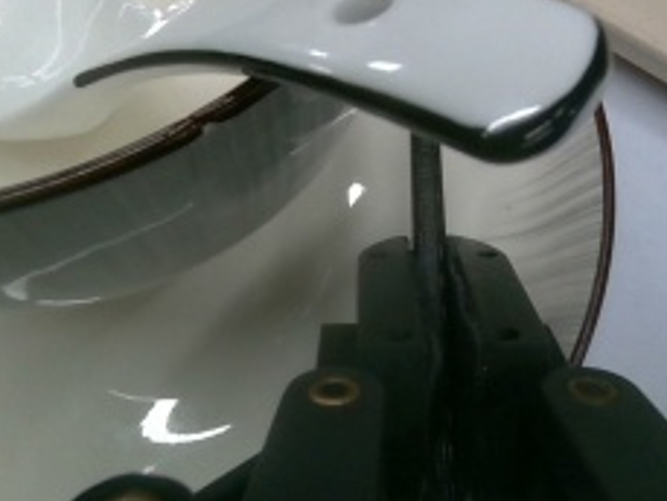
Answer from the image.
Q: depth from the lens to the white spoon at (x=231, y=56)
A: about 6.1 centimeters
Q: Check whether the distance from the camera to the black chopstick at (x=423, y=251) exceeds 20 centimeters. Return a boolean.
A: false
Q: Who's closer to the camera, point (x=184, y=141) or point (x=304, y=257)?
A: point (x=184, y=141)
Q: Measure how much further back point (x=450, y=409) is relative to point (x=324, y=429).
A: about 2.2 centimeters
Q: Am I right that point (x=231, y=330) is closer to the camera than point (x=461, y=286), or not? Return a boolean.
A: false
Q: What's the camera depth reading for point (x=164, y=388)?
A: about 12.2 centimeters
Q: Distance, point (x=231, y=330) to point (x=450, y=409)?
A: about 5.4 centimeters
